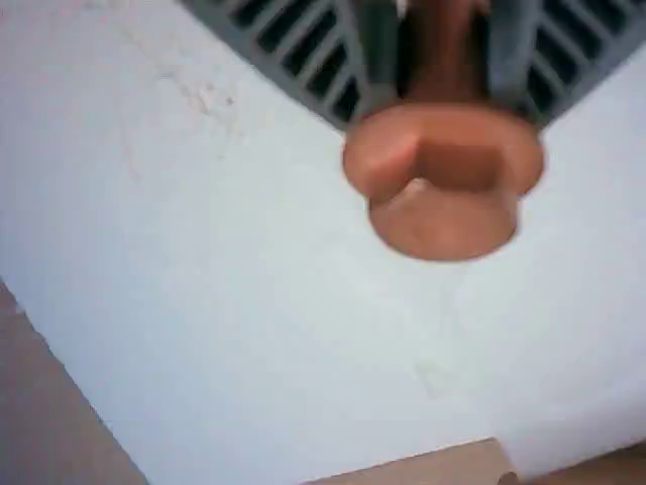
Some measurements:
<question>Guess how far the point at (20, 277) is from the lens. Answer in centimetres.</question>
<answer>Around 20.3 centimetres.</answer>
<question>What's the as-the-crow-flies distance from the point at (278, 454) to the point at (25, 424) (centimetres)?</question>
<answer>Around 10.6 centimetres.</answer>
<question>Report the depth value at the point at (95, 269). Answer in centimetres.</question>
<answer>Around 21.5 centimetres.</answer>
<question>How far off is the point at (278, 454) from whoever took this picture (centimetres)?</question>
<answer>Around 21.3 centimetres.</answer>
<question>How far away does the point at (25, 424) sit from the point where this was shot (centimetres)?</question>
<answer>Around 18.4 centimetres.</answer>
<question>If I'm looking through this camera, how far away is the point at (167, 455) (centimetres)?</question>
<answer>Around 19.8 centimetres.</answer>
<question>From where this photo was taken, how far away is the point at (56, 342) (centimetres)?</question>
<answer>Around 19.9 centimetres.</answer>
